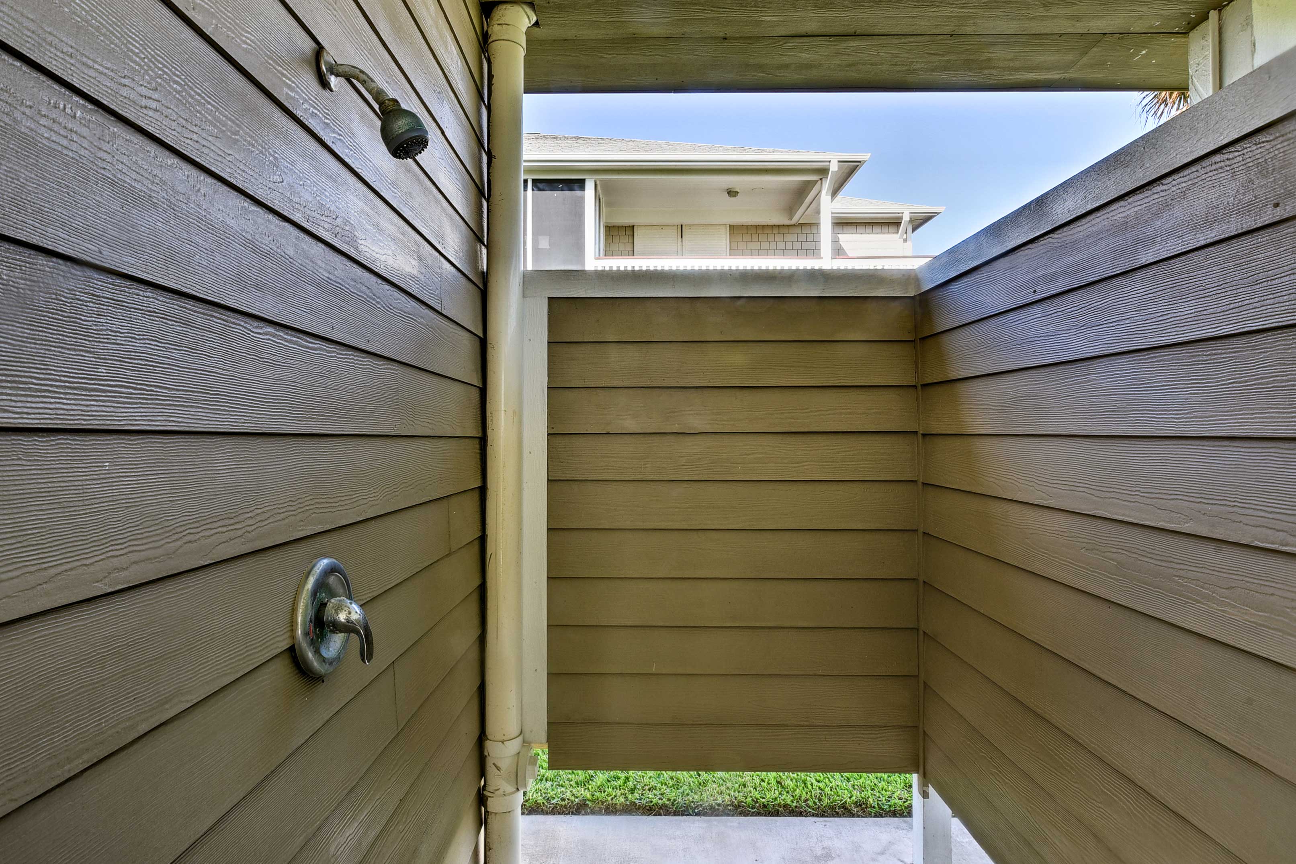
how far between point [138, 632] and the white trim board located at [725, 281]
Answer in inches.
Around 66.7 inches, point to point.
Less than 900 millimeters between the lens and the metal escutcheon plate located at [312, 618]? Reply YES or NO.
NO
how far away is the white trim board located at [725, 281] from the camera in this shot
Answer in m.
The camera is 2.222 meters from the white trim board located at [725, 281].
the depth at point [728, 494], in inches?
I'd estimate 88.4 inches.
